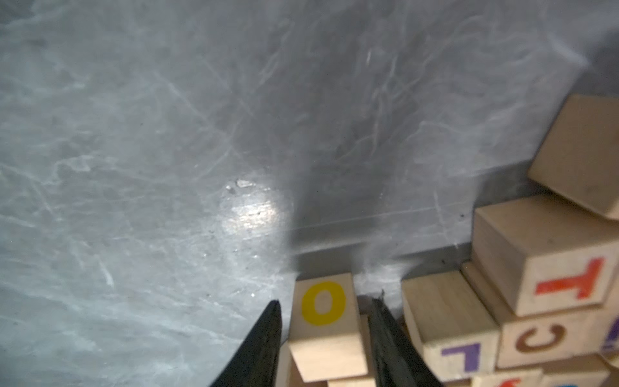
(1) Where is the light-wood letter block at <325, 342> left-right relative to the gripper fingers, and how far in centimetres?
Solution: Right 0.3 cm
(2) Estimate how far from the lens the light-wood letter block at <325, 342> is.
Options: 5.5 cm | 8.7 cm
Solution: 8.7 cm
